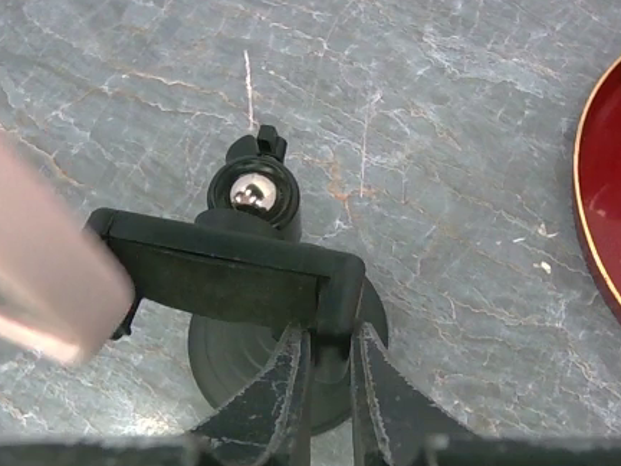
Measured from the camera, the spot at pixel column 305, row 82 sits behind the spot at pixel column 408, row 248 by 5.5 cm.
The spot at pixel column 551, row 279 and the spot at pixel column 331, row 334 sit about 24.5 cm from each other.
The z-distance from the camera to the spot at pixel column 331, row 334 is 13.3 cm.
